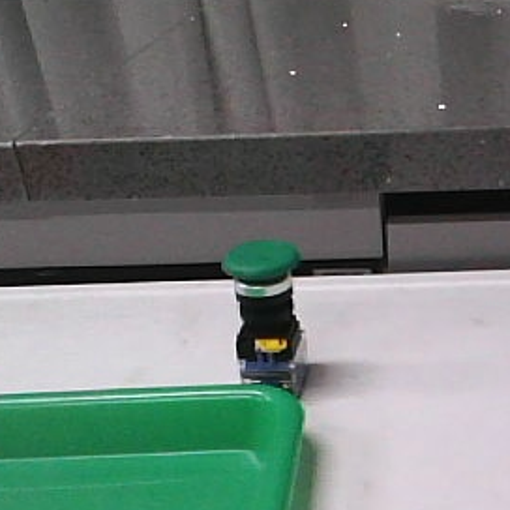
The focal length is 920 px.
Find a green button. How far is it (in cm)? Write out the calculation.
Pixel: (257, 261)
Edge pixels: (224, 261), (299, 261)
Size in the image = 299 - 224 = 75 px
Physical size: about 3.7 cm
Distance = focal length * physical size / size in the image = 920 * 3.7 / 75 = 45.4 cm
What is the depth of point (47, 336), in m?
0.563
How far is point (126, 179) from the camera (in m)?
0.580
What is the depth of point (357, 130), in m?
0.565
